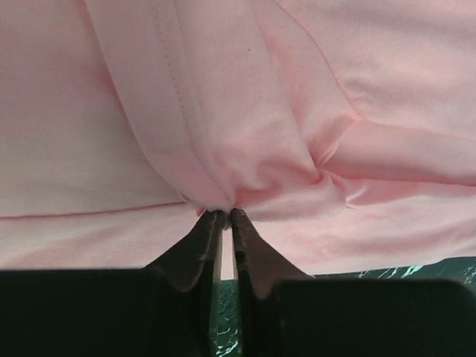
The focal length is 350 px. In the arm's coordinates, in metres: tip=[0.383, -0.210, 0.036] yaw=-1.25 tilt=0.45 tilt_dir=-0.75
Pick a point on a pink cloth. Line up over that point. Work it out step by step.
Pink cloth: pixel (325, 95)
Going straight down, the gripper lands at: (221, 205)
Offset right in the image: about 0.051 m
Offset up in the image: about 0.042 m
Image right, in the arm's axes = (cos(yaw), sin(yaw)) = (cos(-1.25), sin(-1.25)) = (0.315, -0.949)
Image up, in the arm's axes = (-sin(yaw), cos(yaw)) = (0.949, 0.315)
Move = offset right * image right + offset up * image up = 0.051 * (0.315, -0.949) + 0.042 * (0.949, 0.315) = (0.056, -0.035) m
New position = tip + move = (0.383, -0.210) + (0.056, -0.035) = (0.439, -0.245) m
Length of the move = sqrt(0.056^2 + (-0.035)^2) = 0.066 m
Lined up before the move (within 0.02 m)? 0.066 >= 0.02, so no
